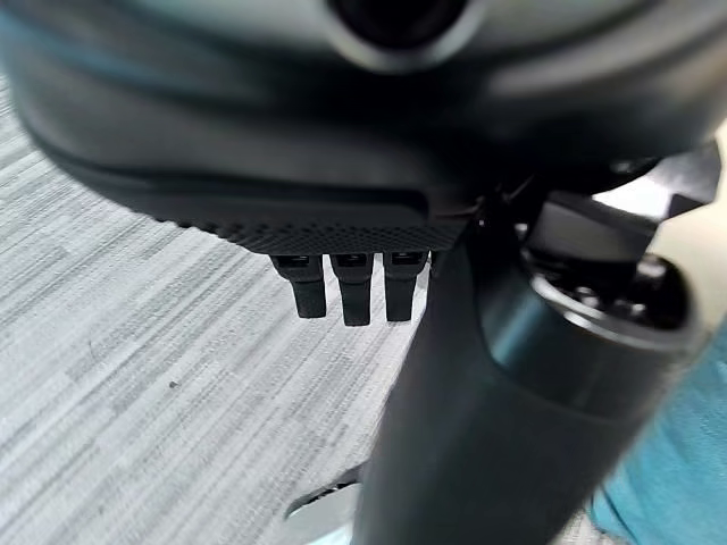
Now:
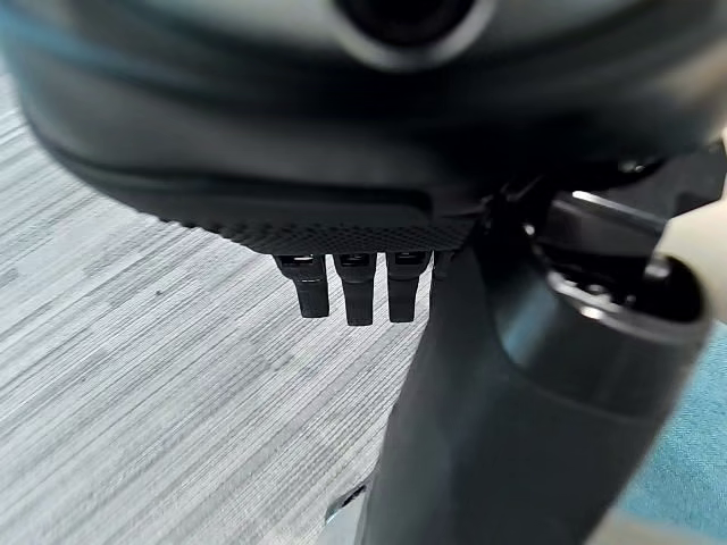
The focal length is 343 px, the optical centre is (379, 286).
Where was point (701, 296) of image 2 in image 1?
on the gripper
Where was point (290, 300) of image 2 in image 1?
[350, 373]
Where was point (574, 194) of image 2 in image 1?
moved
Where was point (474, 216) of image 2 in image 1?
on the gripper
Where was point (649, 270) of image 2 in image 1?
on the gripper
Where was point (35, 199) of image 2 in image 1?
[28, 315]
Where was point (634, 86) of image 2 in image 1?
on the gripper
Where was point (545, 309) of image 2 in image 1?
moved
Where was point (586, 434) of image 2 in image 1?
on the gripper
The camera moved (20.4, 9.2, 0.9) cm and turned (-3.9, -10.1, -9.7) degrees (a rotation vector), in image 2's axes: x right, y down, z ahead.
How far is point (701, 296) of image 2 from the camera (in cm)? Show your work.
In image 1: it moves with the camera, so can't triangulate
Depth by eye ≈ 5.4 cm
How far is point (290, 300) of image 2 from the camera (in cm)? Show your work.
In image 1: (350, 373)
Lens distortion: small
Corrected for the turn = (350, 373) rotated by (3.9, 10.1, 9.7) degrees = (398, 347)
Disparity in x = 398 - 290 = 108 px
Pixels from centre = 398 - 379 = 19 px
Depth = (focal length * move right - pixels from centre * move ahead) / disparity = (343 * 20.4 - 19 * 0.9) / 108 = (6997.2 - 17.1) / 108 = 6980.1 / 108 = 64.6 cm
